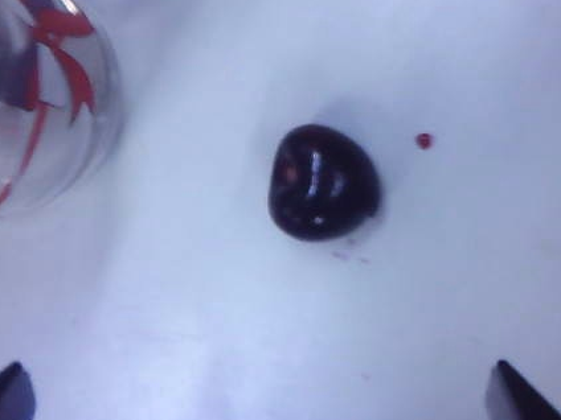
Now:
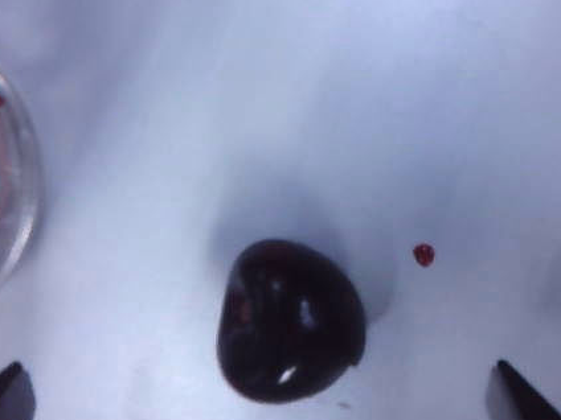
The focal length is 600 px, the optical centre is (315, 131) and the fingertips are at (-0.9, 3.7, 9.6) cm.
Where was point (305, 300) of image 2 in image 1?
[335, 169]
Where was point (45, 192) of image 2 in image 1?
[126, 104]
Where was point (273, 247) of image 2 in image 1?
[311, 129]
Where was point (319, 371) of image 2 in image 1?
[345, 216]
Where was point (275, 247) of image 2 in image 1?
[313, 129]
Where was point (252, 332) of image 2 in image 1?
[294, 188]
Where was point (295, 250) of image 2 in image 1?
[329, 132]
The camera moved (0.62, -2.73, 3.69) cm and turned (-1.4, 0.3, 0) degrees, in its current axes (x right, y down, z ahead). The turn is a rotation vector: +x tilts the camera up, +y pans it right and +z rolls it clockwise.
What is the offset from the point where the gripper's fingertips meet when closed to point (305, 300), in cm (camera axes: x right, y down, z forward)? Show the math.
Match in image 1: (335, 169)
Lens distortion: small
Corrected for the turn = (335, 169) rotated by (1.4, -0.3, 0) degrees = (332, 154)
Disparity in y = 154 - 300 = -146 px
Pixels from centre = 154 - 131 = 23 px
Depth = (focal length · move down - pixels from centre · move ahead) / disparity = (600 · (-2.73) - 23 · 3.69) / (-146) = (-1638 - 84.87) / (-146) = -1722.87 / (-146) = 11.8 cm
Right of the camera = (x - centre x) · depth / focal length = (305 - 315) · 11.8 / 600 = -0.2 cm
Down from the camera = (y - centre y) · depth / focal length = (300 - 131) · 11.8 / 600 = 3.3 cm
From the fingertips = (right, down, depth) - fingertips = (-0.2, 3.3, 11.8) - (-0.9, 3.7, 9.6) = (0.7, -0.4, 2.2) cm
Between the fingers? no
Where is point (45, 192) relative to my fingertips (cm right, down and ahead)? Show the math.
Match in image 1: (126, 104)
Lens distortion: small
Corrected for the turn = (126, 104) rotated by (1.4, -0.3, 0) degrees = (122, 89)
Disparity in y = 89 - 192 = -103 px
Pixels from centre = 89 - 131 = -42 px
Depth = (focal length · move down - pixels from centre · move ahead) / disparity = (600 · (-2.73) - (-42) · 3.69) / (-103) = (-1638 - (-154.98)) / (-103) = -1483.02 / (-103) = 14.4 cm
Right of the camera = (x - centre x) · depth / focal length = (45 - 315) · 14.4 / 600 = -6.5 cm
Down from the camera = (y - centre y) · depth / focal length = (192 - 131) · 14.4 / 600 = 1.5 cm
From the fingertips = (right, down, depth) - fingertips = (-6.5, 1.5, 14.4) - (-0.9, 3.7, 9.6) = (-5.6, -2.2, 4.8) cm
Between the fingers? no
